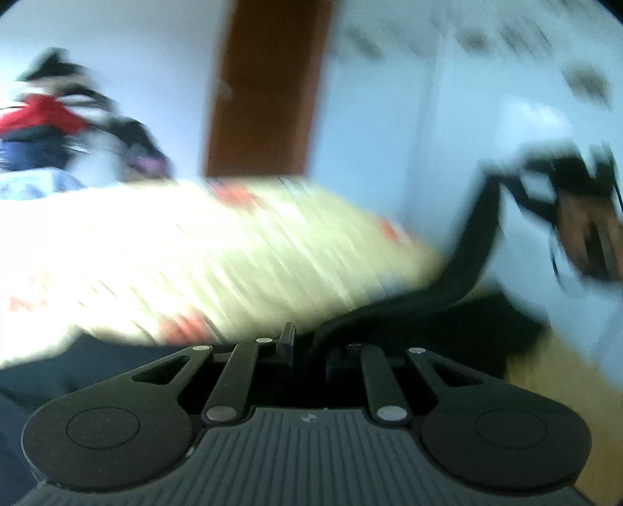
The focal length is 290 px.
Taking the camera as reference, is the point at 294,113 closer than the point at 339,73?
No

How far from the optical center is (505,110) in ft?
1.89

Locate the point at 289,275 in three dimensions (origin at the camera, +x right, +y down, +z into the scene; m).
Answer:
(-0.023, 0.017, 0.345)

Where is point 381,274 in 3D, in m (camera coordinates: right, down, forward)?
(0.097, 0.018, 0.383)

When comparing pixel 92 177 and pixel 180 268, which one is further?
pixel 92 177

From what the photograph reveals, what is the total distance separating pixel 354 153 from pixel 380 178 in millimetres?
211

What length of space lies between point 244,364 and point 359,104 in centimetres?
128.1

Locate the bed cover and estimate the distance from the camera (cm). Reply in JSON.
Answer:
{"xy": [234, 253], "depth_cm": 36.9}

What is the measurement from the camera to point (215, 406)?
6.1 centimetres

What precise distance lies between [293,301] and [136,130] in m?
2.23

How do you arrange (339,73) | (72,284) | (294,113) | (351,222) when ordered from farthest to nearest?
(294,113) > (339,73) > (351,222) > (72,284)

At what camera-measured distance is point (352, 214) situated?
570 millimetres

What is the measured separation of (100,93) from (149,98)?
17.16 inches

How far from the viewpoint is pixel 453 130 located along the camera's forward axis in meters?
0.74

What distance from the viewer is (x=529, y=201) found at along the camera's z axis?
288 mm

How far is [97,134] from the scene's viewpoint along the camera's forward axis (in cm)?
144.1

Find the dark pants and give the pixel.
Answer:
(460, 273)

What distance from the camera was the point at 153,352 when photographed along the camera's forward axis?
0.592 feet

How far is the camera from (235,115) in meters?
2.20
